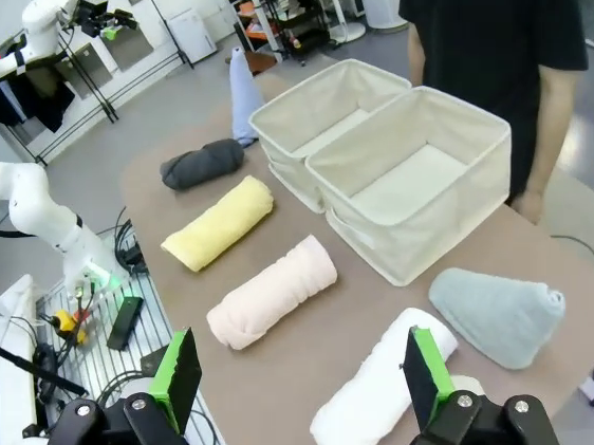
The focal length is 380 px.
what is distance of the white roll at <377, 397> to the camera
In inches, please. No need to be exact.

about 16 inches

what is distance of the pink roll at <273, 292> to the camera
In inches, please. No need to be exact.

about 22 inches

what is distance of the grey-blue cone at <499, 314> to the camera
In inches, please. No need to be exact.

about 15 inches

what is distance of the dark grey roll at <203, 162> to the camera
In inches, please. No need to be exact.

about 34 inches

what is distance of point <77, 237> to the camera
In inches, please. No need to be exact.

about 36 inches

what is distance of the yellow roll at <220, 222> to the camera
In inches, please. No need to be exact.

about 28 inches

